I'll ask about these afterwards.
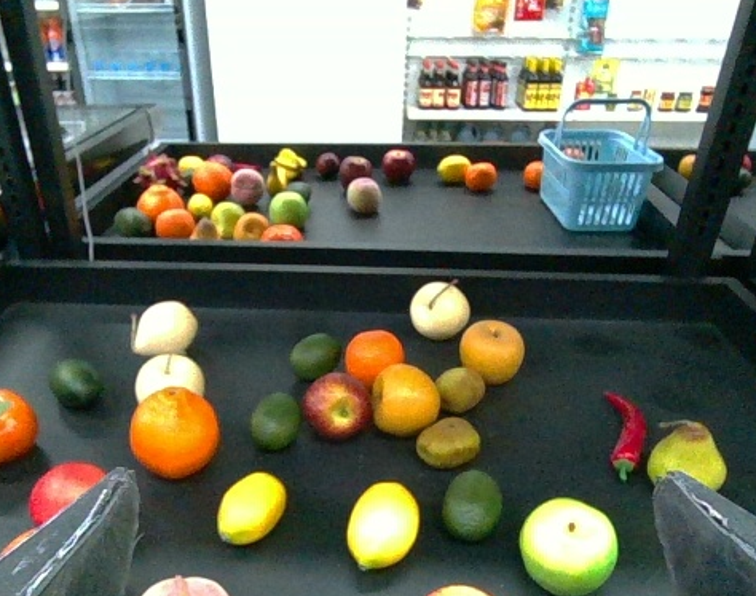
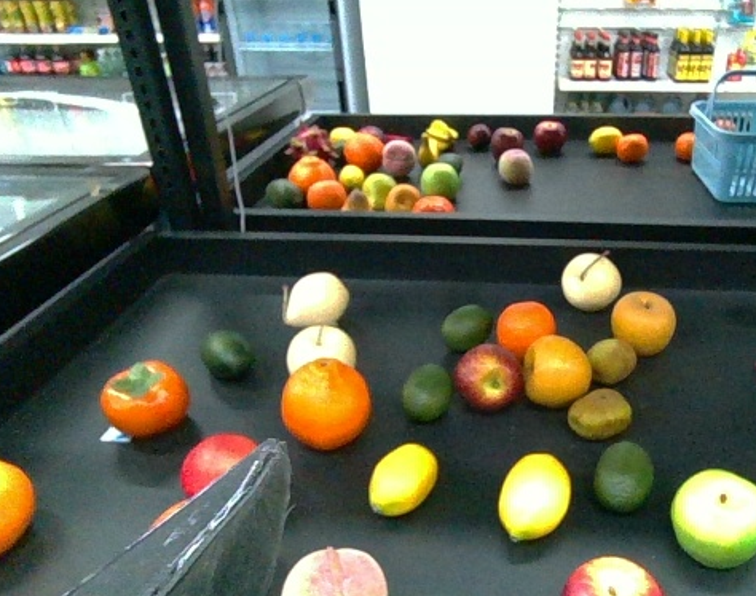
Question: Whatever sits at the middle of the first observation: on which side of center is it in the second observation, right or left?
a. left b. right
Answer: b. right

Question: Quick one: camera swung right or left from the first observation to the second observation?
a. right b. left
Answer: b. left

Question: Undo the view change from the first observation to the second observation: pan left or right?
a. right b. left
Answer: a. right

